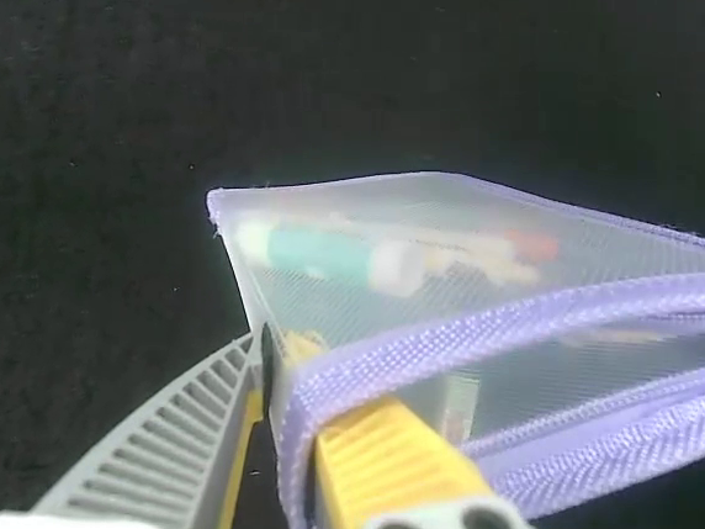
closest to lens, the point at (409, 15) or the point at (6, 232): The point at (6, 232).
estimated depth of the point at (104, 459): 87 mm.
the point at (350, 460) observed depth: 93 mm.
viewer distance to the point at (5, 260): 265 mm.
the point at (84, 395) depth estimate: 272 mm.
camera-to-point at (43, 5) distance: 269 mm.
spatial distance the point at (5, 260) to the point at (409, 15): 242 mm.
